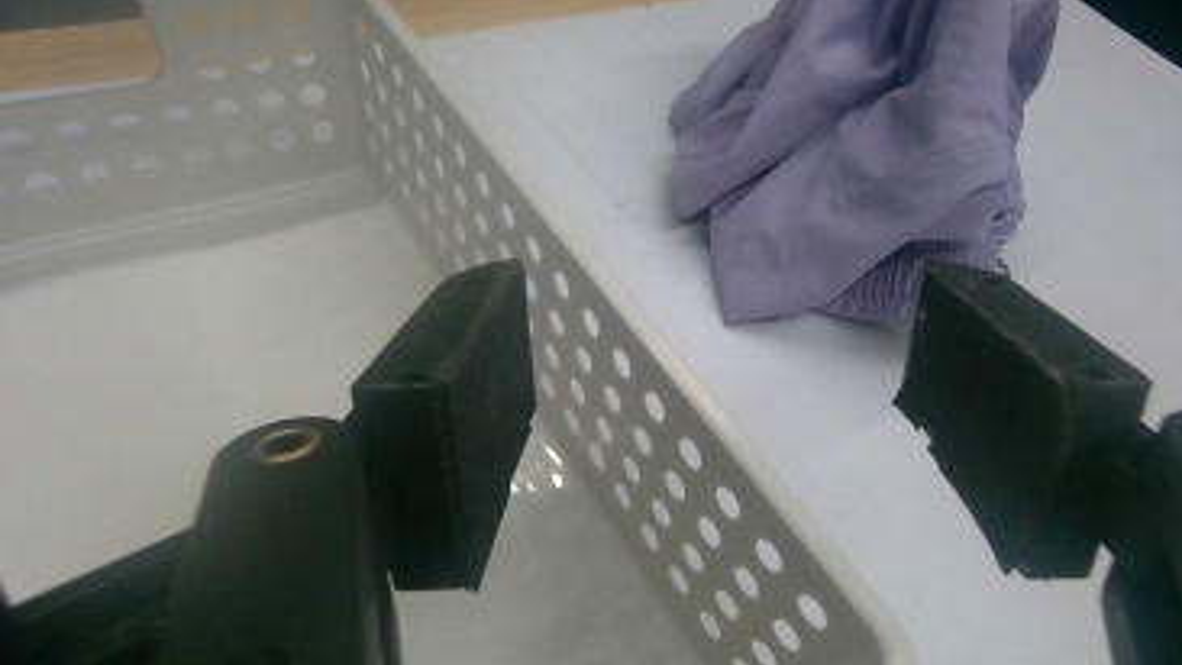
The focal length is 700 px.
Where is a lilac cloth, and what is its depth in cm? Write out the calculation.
Position in the image: (847, 117)
Endpoints: (679, 146), (1015, 146)
Size in pixels = 1015 - 679 = 336 px
Real size: about 14.5 cm
Depth = focal length * real size / size in pixels = 700 * 14.5 / 336 = 30.2 cm
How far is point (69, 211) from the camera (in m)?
0.239
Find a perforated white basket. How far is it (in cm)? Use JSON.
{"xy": [250, 198], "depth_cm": 27.1}
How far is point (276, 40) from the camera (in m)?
0.242
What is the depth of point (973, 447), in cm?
9.3
